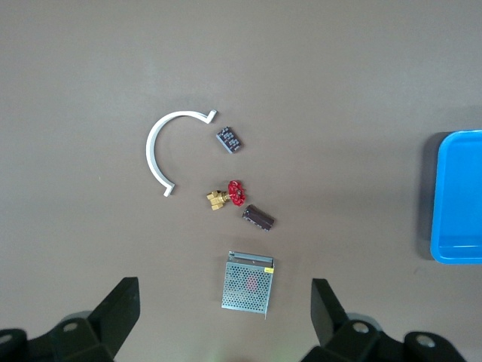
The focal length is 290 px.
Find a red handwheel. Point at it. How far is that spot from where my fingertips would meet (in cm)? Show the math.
Where the fingertips would meet: at (225, 294), depth: about 16.4 cm
Red handwheel: at (235, 188), depth: about 56.8 cm
Ahead = object depth - fingertip depth = 56.8 - 16.4 = 40.4 cm
Right of the fingertips: about -0.5 cm
Down from the fingertips: about -5.5 cm
Distance = sqrt(ahead^2 + right^2 + down^2) = sqrt(40.4^2 + (-0.5)^2 + (-5.5)^2) = 40.8 cm
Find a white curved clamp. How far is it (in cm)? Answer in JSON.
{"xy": [188, 113], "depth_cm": 56.4}
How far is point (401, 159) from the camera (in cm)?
57.3
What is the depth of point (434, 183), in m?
0.579
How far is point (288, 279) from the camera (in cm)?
64.4
